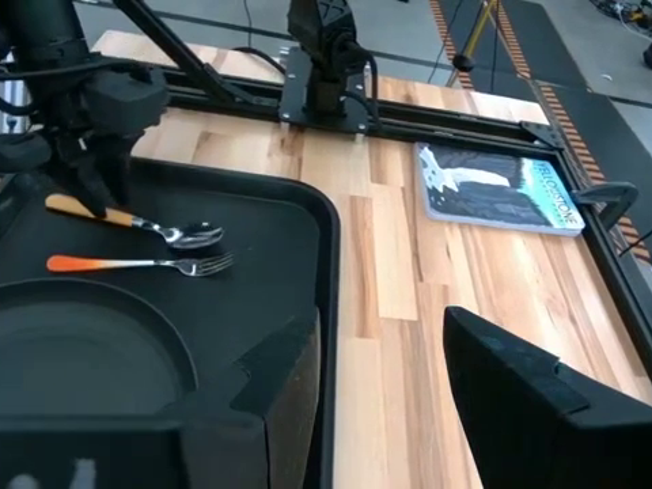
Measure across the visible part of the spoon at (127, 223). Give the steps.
Real size ≈ 18.5 cm
Edges: (46, 207), (218, 241)
Apparent size = √((218 - 46)² + (241 - 207)²) = 175 px
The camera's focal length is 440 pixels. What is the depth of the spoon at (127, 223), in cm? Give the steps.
Depth = focal length × real size / apparent size = 440 × 18.5 / 175 = 46.5 cm
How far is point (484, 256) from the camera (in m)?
0.53
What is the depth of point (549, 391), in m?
0.06
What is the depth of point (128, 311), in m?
0.40
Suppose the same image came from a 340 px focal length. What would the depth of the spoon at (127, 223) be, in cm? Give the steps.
Depth = focal length × real size / apparent size = 340 × 18.5 / 175 = 35.9 cm
